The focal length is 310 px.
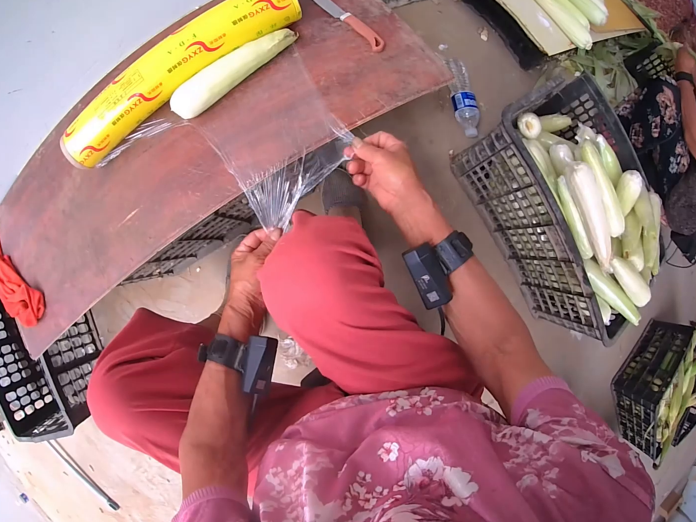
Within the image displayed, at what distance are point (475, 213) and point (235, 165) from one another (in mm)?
555

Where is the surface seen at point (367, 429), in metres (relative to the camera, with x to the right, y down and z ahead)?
(0.021, 0.158, 0.255)

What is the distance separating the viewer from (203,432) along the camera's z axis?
26.7cm

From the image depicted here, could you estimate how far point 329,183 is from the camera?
64.3 cm

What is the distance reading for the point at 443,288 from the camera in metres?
0.319

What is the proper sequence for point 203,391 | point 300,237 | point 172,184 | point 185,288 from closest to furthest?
point 300,237 < point 203,391 < point 172,184 < point 185,288

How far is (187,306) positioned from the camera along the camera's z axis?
26.78 inches

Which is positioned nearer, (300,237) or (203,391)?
(300,237)

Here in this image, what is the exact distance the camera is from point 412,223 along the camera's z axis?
1.157 feet

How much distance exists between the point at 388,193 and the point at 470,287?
0.480 feet

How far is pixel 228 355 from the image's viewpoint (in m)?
0.333

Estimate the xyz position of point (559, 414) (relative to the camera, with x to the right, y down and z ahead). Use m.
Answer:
(0.181, 0.127, 0.186)

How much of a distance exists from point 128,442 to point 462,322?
41.6 centimetres

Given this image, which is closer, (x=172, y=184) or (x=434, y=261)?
(x=434, y=261)

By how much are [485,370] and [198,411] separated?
0.329 meters

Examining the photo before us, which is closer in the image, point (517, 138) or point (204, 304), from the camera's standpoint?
point (517, 138)

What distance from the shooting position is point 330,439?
256mm

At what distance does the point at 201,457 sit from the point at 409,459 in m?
0.209

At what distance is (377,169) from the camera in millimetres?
350

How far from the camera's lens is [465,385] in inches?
13.19

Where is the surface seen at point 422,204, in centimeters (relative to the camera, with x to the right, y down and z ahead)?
(8.5, -6.5, 33.8)

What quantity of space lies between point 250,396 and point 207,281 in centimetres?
43.3

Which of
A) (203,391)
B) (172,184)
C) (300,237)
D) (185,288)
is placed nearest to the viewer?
(300,237)
